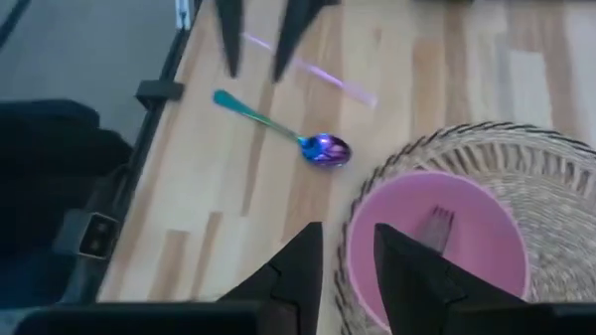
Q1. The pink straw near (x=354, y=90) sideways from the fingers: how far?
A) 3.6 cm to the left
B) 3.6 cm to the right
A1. B

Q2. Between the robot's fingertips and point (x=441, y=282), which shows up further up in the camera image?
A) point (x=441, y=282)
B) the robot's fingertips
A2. B

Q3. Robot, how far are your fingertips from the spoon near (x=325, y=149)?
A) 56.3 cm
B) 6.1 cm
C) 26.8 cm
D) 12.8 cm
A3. C

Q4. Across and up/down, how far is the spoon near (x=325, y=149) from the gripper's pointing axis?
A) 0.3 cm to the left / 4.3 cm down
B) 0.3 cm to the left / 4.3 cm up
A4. A

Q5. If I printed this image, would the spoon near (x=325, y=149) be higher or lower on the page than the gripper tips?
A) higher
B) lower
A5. A

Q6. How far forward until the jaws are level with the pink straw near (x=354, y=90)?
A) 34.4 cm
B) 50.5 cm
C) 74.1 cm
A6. A

